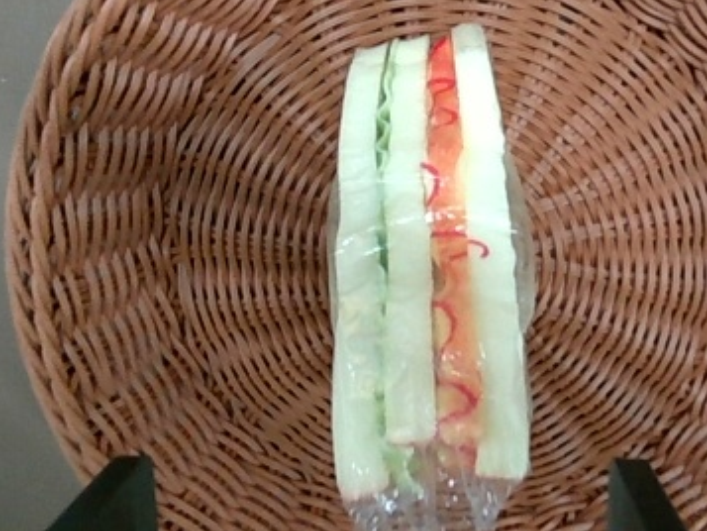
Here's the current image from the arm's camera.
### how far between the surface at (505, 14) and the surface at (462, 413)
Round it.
15 cm

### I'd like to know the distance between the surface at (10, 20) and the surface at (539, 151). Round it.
21 cm

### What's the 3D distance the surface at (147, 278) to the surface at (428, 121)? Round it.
13 cm

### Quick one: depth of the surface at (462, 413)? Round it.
18 cm

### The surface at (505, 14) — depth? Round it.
26 cm

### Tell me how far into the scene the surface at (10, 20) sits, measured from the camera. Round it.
30 cm

